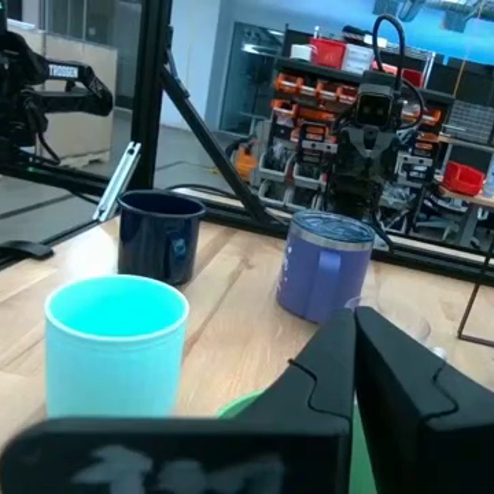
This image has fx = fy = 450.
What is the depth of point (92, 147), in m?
4.044
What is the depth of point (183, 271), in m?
0.506
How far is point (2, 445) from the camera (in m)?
0.271
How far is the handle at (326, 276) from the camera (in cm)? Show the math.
True size ≈ 7.6 cm
Edges: (317, 318), (333, 251)
Size in the image = √((333 - 317)² + (318 - 251)²) = 69 px
Depth = focal length · true size / size in the image = 450 · 7.6 / 69 = 49.6 cm
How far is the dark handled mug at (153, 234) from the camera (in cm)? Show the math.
True size ≈ 8.4 cm
Edges: (119, 228), (196, 243)
Size in the image = √((196 - 119)² + (243 - 228)²) = 78 px
Depth = focal length · true size / size in the image = 450 · 8.4 / 78 = 48.5 cm
